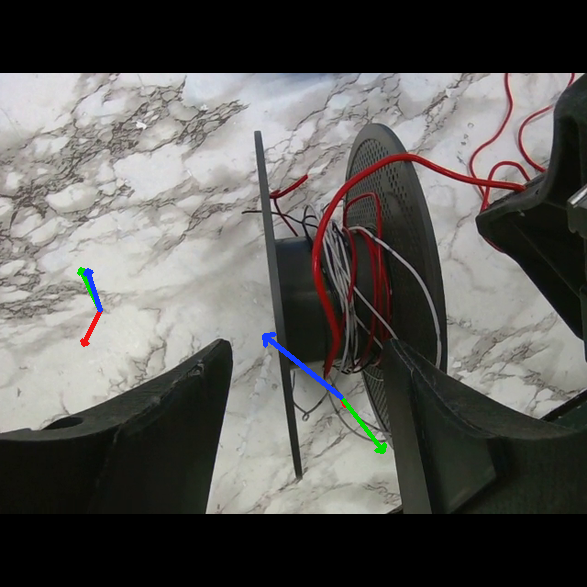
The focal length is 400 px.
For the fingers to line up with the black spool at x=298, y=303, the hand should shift 0.008 metres to the left.
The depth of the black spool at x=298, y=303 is 0.212 metres.
